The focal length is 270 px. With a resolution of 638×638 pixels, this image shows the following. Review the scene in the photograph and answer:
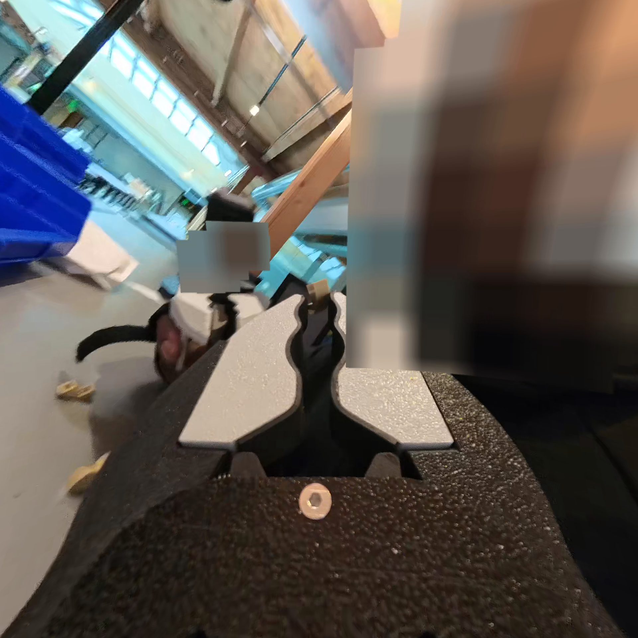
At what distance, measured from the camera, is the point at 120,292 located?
1.425 feet

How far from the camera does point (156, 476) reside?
0.056 m

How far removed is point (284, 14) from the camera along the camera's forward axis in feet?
9.322

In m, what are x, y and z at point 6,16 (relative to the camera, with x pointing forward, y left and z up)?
(4.019, 4.697, 4.548)

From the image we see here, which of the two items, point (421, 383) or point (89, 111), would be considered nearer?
point (421, 383)

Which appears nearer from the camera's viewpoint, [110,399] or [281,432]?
[281,432]

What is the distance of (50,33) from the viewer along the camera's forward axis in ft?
13.928

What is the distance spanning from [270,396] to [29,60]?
24.437 ft

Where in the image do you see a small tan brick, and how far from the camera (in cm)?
(317, 291), 12.9 cm

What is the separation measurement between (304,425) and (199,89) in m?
6.245

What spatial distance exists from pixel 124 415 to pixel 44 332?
0.353ft

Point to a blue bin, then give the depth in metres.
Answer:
[34, 189], 0.308 metres

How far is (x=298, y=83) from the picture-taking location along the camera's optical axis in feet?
11.707

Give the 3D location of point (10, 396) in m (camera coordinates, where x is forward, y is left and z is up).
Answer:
(0.163, 0.188, -0.048)

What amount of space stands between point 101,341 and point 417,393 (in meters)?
0.224

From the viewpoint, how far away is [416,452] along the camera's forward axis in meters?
0.061

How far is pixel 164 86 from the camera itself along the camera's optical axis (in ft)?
16.155

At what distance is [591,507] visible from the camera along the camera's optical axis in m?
0.166

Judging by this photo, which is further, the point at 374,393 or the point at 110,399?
the point at 110,399
